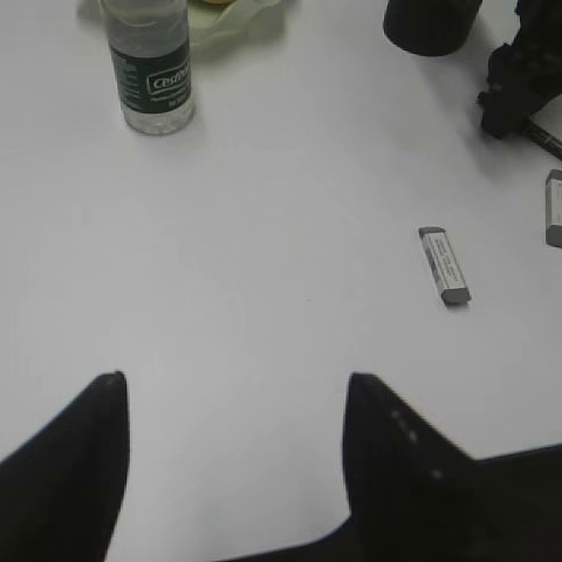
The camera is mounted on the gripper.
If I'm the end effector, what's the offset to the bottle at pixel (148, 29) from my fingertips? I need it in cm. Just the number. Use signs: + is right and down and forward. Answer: (-5.5, -8.1, 31.8)
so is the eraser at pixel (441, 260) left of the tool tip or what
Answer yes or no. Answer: No
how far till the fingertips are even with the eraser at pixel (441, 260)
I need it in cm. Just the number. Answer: 27.0
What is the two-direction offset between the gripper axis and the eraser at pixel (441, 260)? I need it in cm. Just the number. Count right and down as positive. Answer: (14.5, 6.6)
